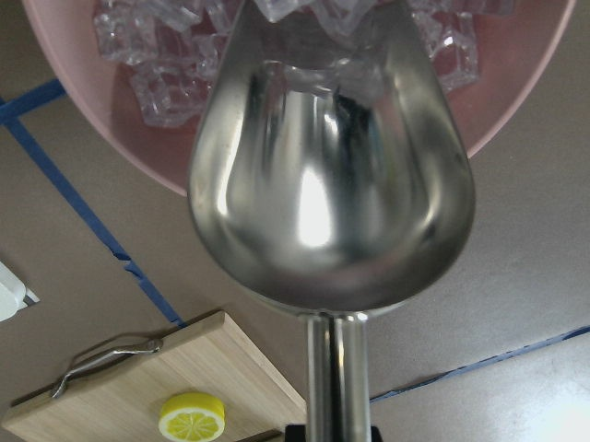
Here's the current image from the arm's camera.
Can you estimate how far the point at (329,390) is from the point at (18,187) in meters?
=> 0.271
How much distance separates the camera from the point at (99,276) in meters?
=> 0.329
Quick one: depth of the point at (506,341) in meters?
=> 0.425
I'm wondering how far the point at (196,280) is from the point at (506,341). In meters, please.
=> 0.310
So is the point at (18,187) further from the camera than 0.6 metres, would you say? Return a boolean.
=> false
Relative to the point at (318,97), how far back does the point at (196,280) sit in meters?
=> 0.216
Between the point at (289,89) and the point at (318,97), what's the distance in meters?
=> 0.009
From where this photo was taken, how far away is the point at (289,89) in meters?
=> 0.126
